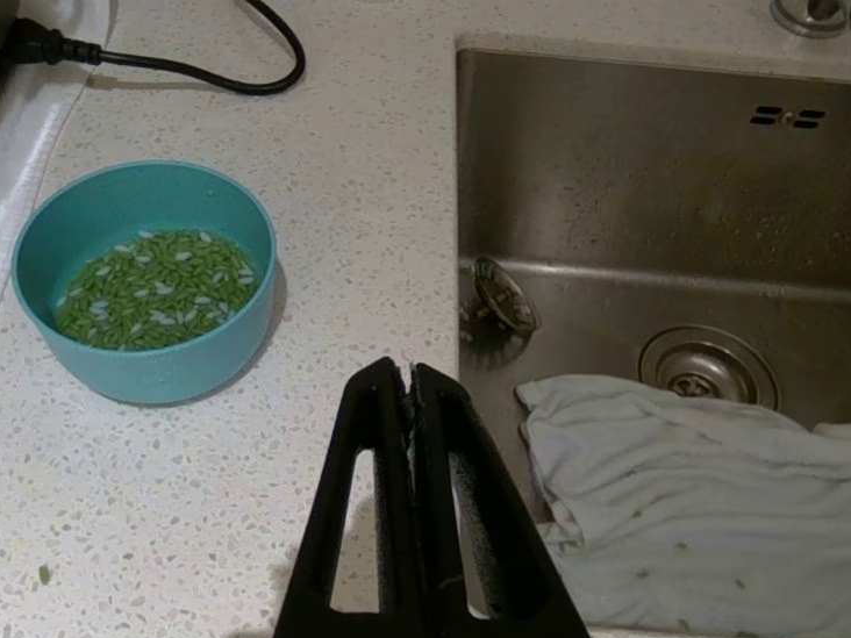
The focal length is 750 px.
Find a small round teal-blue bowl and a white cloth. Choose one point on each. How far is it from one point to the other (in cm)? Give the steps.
Small round teal-blue bowl: at (127, 199), depth: about 35.5 cm
White cloth: at (752, 527), depth: about 55.2 cm
Gap across the image: about 45.0 cm
Depth gap = 55.2 - 35.5 = 19.7 cm
Total distance = sqrt(gap across the image^2 + depth gap^2) = sqrt(45.0^2 + 19.7^2) = 49.1 cm
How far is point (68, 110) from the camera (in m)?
0.435
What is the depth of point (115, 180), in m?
0.346
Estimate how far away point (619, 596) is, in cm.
53.3
